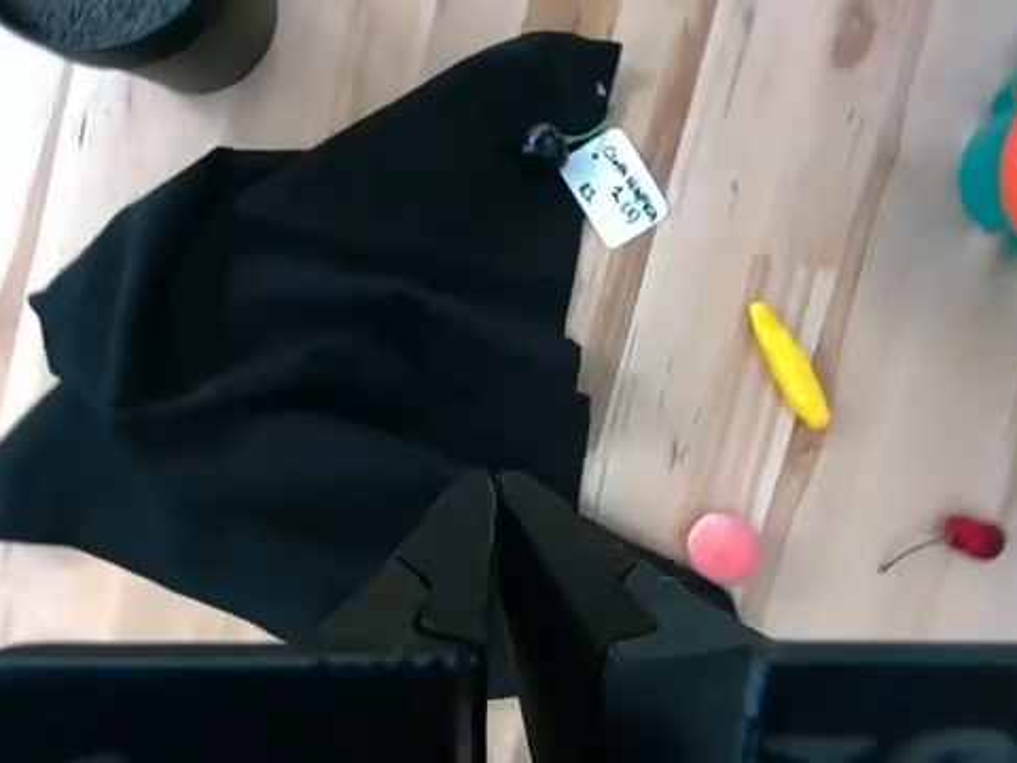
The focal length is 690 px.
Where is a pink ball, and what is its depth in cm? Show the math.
Pixel: (721, 539)
Edge pixels: (687, 548), (759, 548)
Size in pixels = 759 − 687 = 72 px
Actual size ≈ 3.3 cm
Distance from the camera = focal length × actual size / size in pixels = 690 × 3.3 / 72 = 31.6 cm
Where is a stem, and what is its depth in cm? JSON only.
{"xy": [933, 541], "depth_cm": 32.9}
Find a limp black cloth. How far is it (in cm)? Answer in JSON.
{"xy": [312, 357], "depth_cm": 31.9}
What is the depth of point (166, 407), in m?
0.304
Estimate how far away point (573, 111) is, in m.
0.327
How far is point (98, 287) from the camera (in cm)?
33.0
